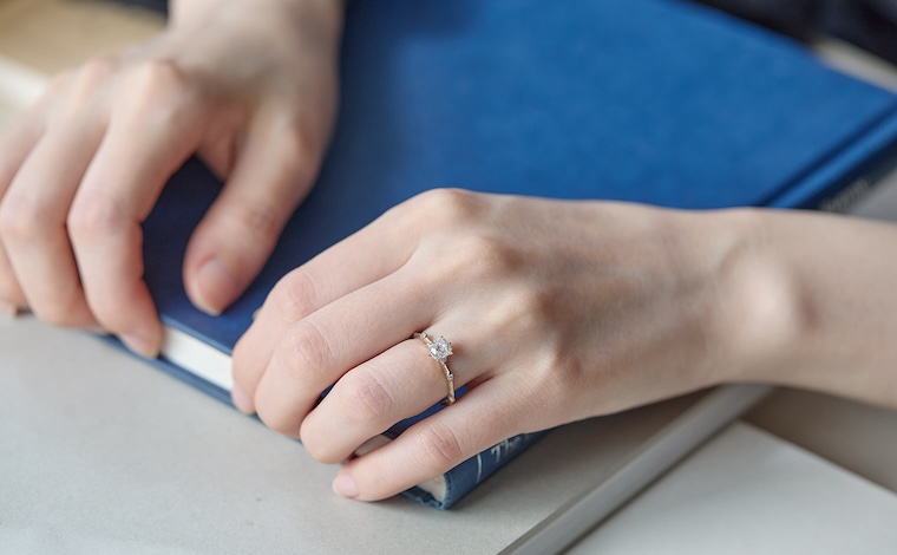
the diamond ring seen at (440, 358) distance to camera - 36.5 cm.
